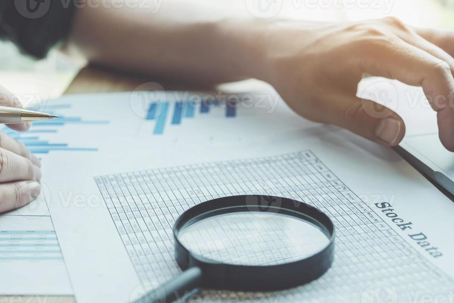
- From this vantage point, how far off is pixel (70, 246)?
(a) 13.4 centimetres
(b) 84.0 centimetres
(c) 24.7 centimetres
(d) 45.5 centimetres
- (d)
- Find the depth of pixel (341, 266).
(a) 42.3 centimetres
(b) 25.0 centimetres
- (a)
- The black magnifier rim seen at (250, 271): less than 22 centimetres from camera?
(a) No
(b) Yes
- (a)
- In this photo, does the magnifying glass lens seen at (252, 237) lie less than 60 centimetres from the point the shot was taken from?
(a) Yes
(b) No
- (a)
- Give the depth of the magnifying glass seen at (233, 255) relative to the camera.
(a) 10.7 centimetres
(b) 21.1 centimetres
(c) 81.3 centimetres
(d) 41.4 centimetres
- (d)
